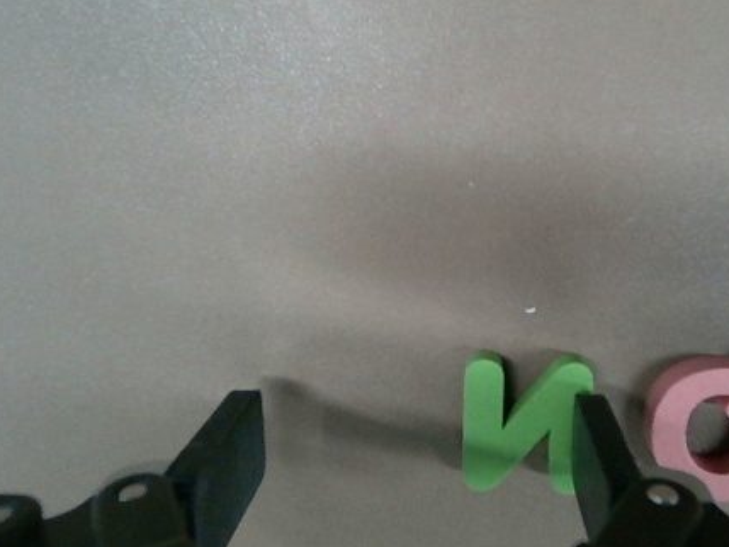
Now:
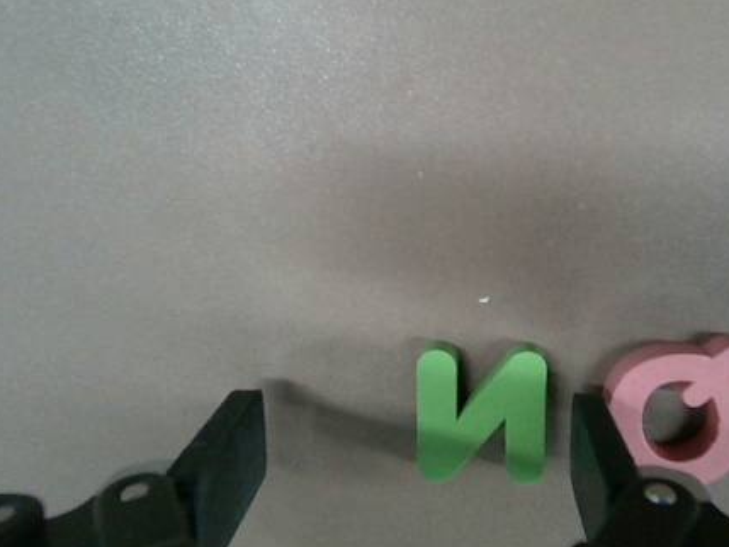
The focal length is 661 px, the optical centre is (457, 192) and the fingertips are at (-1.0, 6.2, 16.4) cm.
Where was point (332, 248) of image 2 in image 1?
[380, 256]
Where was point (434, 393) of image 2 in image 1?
[480, 402]
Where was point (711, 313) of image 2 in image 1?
out of view
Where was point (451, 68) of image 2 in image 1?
[504, 80]
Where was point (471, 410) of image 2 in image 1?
[516, 419]
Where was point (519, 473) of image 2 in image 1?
[561, 482]
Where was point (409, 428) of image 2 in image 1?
[455, 436]
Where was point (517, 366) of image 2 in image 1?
[563, 376]
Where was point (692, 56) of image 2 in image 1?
out of view
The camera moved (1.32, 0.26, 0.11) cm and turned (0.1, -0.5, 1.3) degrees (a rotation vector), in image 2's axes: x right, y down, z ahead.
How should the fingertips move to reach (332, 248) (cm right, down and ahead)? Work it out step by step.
Same point in image 1: (380, 256)
Lens distortion: small
Without the rotation = (380, 256) rotated by (-0.1, 0.5, -1.3) degrees = (387, 259)
Disparity in x = 387 - 332 = 55 px
Pixels from centre = 387 - 457 = -70 px
Depth = (focal length * move right - pixels from centre * move ahead) / disparity = (661 * 1.32 - (-70) * 0.11) / 55 = (872.52 - (-7.7)) / 55 = 880.22 / 55 = 16.0 cm
Right of the camera = (x - centre x) * depth / focal length = (332 - 457) * 16.0 / 661 = -3.0 cm
Down from the camera = (y - centre y) * depth / focal length = (248 - 192) * 16.0 / 661 = 1.4 cm
From the fingertips = (right, down, depth) - fingertips = (-3.0, 1.4, 16.0) - (-1.0, 6.2, 16.4) = (-2.0, -4.8, -0.4) cm
Between the fingers? no
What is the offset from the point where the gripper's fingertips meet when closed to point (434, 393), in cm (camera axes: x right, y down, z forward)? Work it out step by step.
Same point in image 1: (480, 402)
Lens distortion: small
Without the rotation = (480, 402) rotated by (-0.1, 0.5, -1.3) degrees = (491, 403)
Disparity in x = 491 - 434 = 57 px
Pixels from centre = 491 - 457 = 34 px
Depth = (focal length * move right - pixels from centre * move ahead) / disparity = (661 * 1.32 - 34 * 0.11) / 57 = (872.52 - 3.74) / 57 = 868.78 / 57 = 15.2 cm
Right of the camera = (x - centre x) * depth / focal length = (434 - 457) * 15.2 / 661 = -0.5 cm
Down from the camera = (y - centre y) * depth / focal length = (393 - 192) * 15.2 / 661 = 4.6 cm
From the fingertips = (right, down, depth) - fingertips = (-0.5, 4.6, 15.2) - (-1.0, 6.2, 16.4) = (0.5, -1.6, -1.2) cm
Between the fingers? maybe
